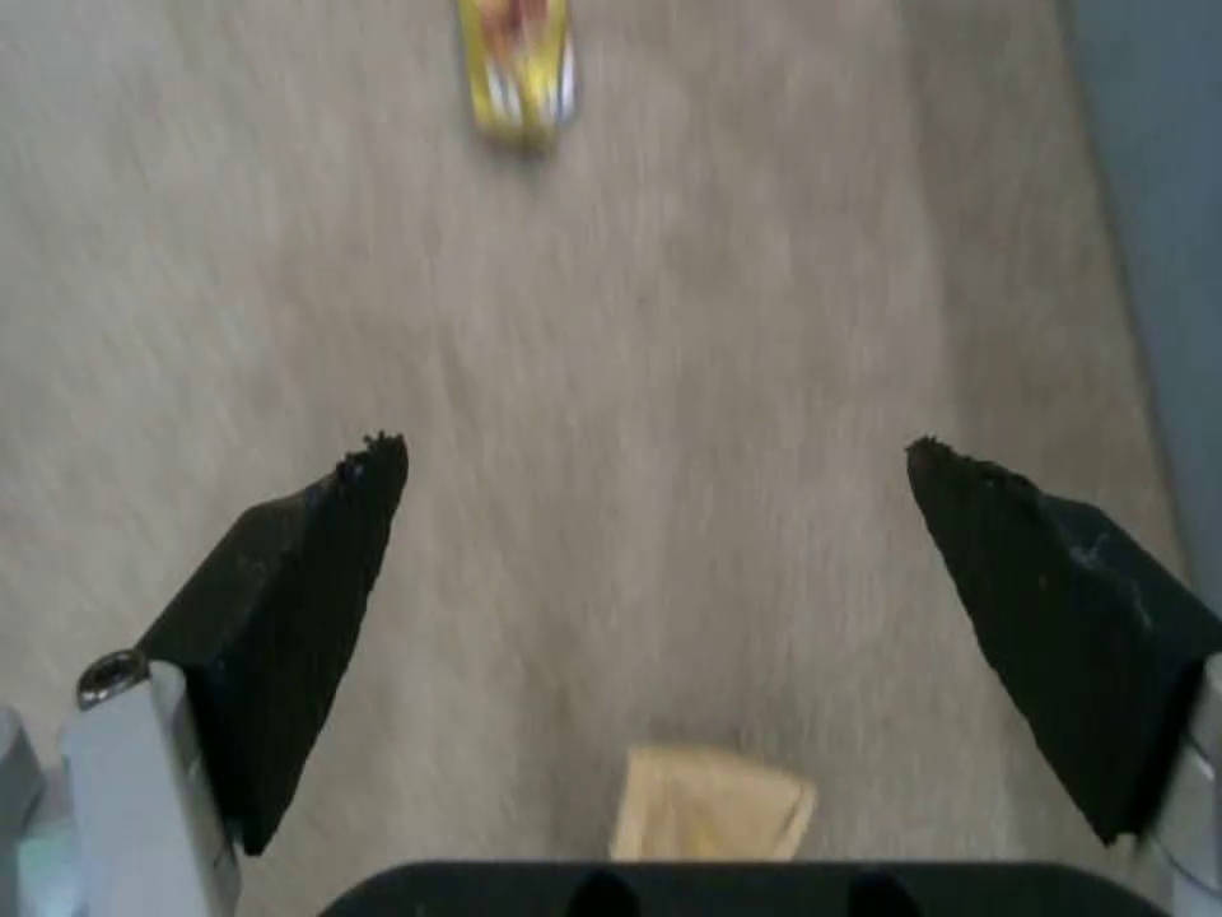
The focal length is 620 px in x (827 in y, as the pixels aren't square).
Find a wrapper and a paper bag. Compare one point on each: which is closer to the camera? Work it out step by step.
Wrapper: pixel (517, 63), depth ≈ 38.7 cm
Paper bag: pixel (712, 803), depth ≈ 23.6 cm
Compare the depths: 23.6 < 38.7
Closer: paper bag
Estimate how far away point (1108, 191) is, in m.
0.384
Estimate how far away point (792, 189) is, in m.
0.392
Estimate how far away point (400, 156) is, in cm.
38.1
